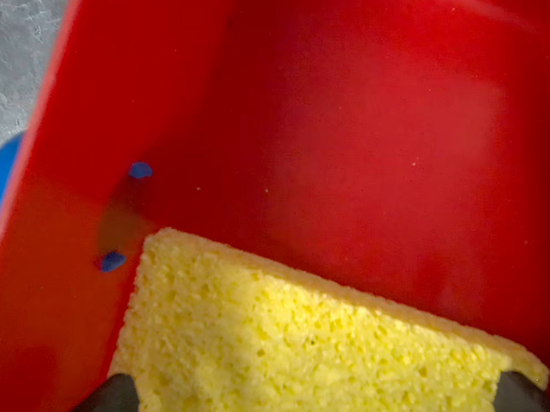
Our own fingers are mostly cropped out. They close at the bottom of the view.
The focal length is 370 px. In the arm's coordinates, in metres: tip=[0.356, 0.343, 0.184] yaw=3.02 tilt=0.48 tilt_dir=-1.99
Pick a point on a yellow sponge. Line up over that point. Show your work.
Yellow sponge: at (318, 395)
Where the gripper would land: (312, 359)
Error right in the image ≈ 0.002 m
Error up in the image ≈ -0.011 m
Image right, in the arm's axes = (cos(yaw), sin(yaw)) = (cos(3.02), sin(3.02)) = (-0.993, 0.121)
Image up, in the arm's axes = (-sin(yaw), cos(yaw)) = (-0.121, -0.993)
Move = error right × image right + error up × image up = 0.002 × (-0.993, 0.121) + (-0.011) × (-0.121, -0.993) = (-0.001, 0.011) m
New position = tip + move = (0.356, 0.343) + (-0.001, 0.011) = (0.355, 0.354) m
Distance to move = √((-0.001)² + 0.011²) = 0.011 m
Lined up before the move (within 0.02 m)? 0.011 < 0.02, so yes
